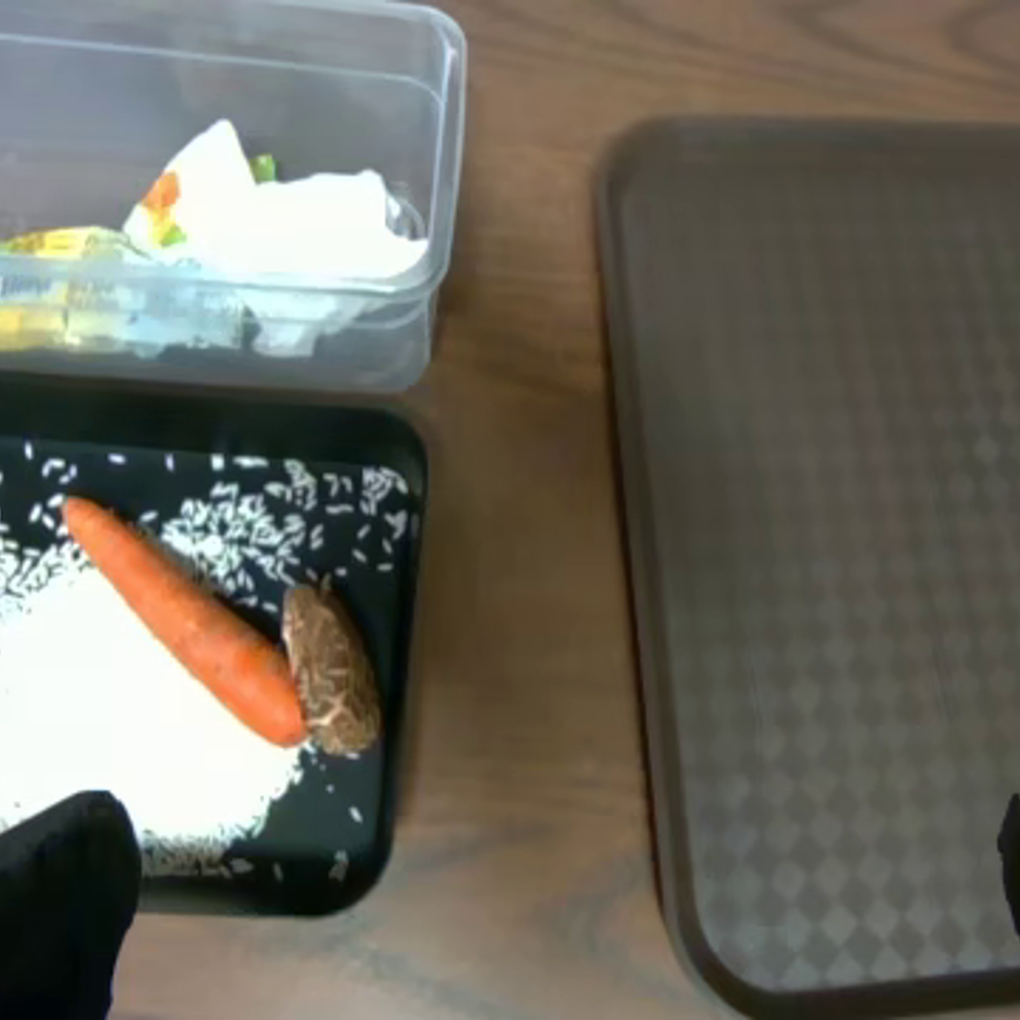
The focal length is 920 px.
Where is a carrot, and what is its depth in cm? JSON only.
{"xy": [216, 647], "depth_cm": 34.1}
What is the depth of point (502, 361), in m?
0.420
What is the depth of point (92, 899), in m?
0.087
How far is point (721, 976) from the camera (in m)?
0.343
